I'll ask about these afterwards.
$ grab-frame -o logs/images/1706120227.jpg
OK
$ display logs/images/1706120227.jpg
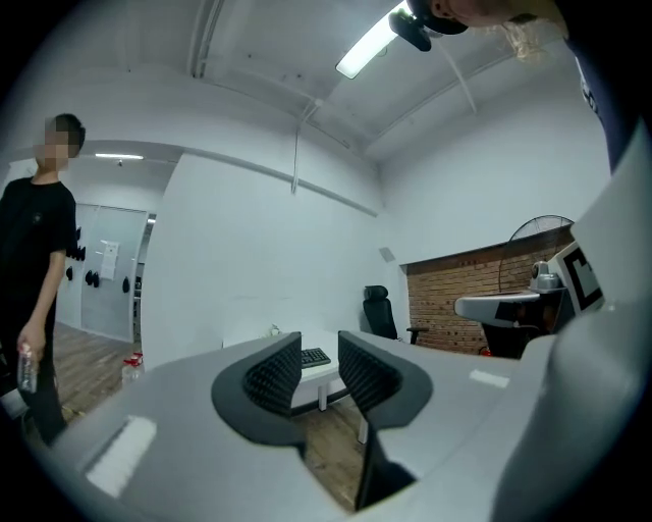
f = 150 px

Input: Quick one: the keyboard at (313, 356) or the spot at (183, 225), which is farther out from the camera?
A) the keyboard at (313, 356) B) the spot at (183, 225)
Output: B
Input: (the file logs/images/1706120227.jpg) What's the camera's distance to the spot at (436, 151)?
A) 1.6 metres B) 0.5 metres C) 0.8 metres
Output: A
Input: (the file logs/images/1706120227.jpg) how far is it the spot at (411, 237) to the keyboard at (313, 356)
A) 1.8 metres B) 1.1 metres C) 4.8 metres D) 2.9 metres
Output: A
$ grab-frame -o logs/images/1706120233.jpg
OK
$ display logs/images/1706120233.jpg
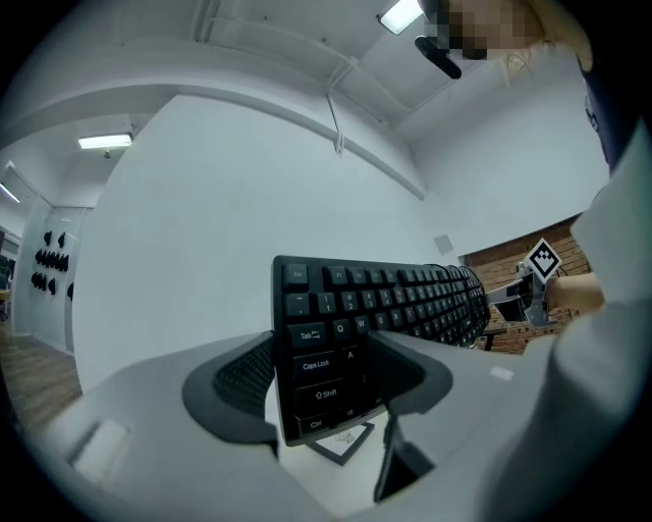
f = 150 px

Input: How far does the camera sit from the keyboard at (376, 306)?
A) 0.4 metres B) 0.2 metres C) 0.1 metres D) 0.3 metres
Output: C
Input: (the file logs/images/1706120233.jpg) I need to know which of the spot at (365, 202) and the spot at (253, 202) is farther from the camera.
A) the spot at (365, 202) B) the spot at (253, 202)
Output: A
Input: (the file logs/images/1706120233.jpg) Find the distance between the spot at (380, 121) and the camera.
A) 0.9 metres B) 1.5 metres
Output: B
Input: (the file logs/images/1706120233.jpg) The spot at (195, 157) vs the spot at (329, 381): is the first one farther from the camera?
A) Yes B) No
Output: A
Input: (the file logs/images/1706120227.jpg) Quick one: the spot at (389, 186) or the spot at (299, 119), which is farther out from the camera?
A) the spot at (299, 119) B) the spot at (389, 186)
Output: B
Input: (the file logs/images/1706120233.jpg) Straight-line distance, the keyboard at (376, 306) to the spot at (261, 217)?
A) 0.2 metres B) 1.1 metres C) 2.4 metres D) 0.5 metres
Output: D
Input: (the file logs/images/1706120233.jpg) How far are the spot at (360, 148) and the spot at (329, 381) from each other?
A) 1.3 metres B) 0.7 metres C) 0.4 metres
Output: A
